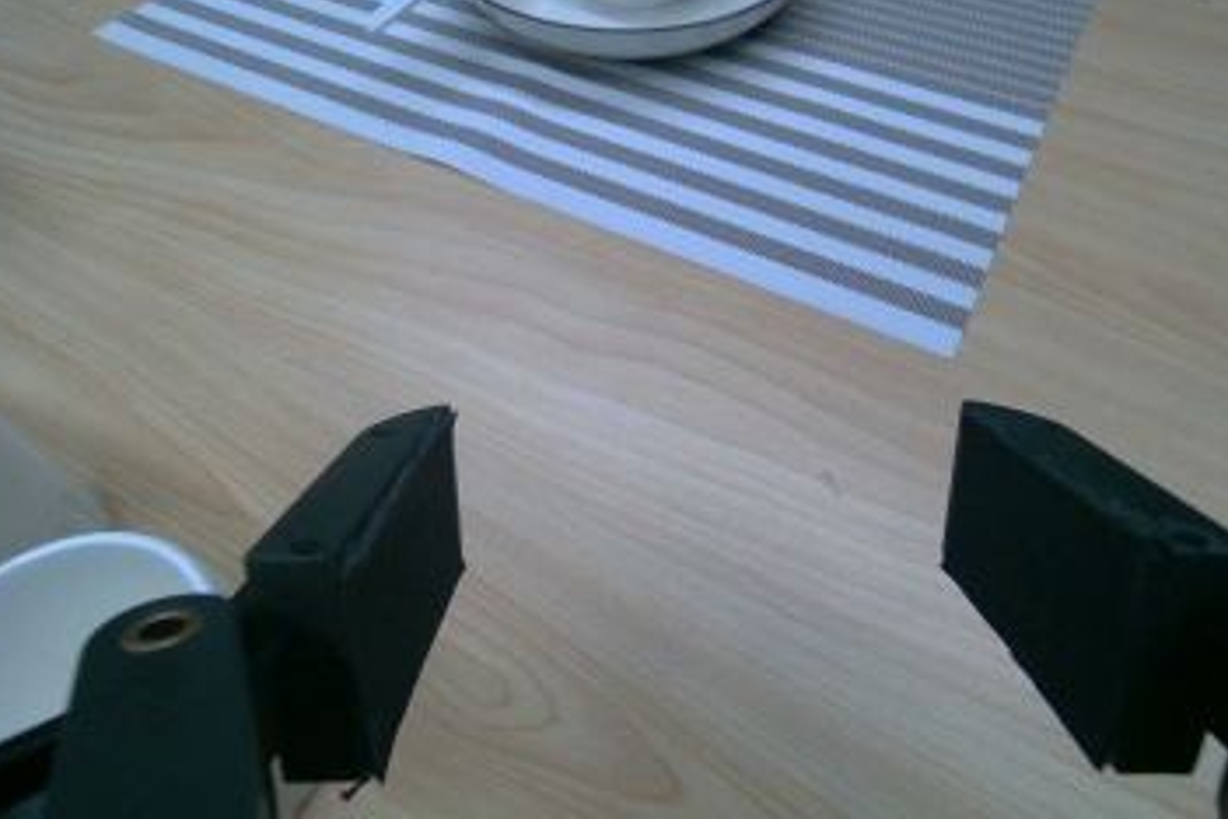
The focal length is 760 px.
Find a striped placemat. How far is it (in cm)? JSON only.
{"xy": [806, 155], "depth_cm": 32.8}
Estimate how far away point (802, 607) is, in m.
0.218
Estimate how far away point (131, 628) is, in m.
0.064
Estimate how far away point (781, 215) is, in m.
0.307
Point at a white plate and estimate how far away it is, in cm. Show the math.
Position in the image: (704, 22)
Opposite edges: (495, 19), (764, 19)
Size in the image = 764 - 495 = 269 px
Real size ≈ 12.5 cm
Depth = focal length × real size / size in the image = 760 × 12.5 / 269 = 35.3 cm
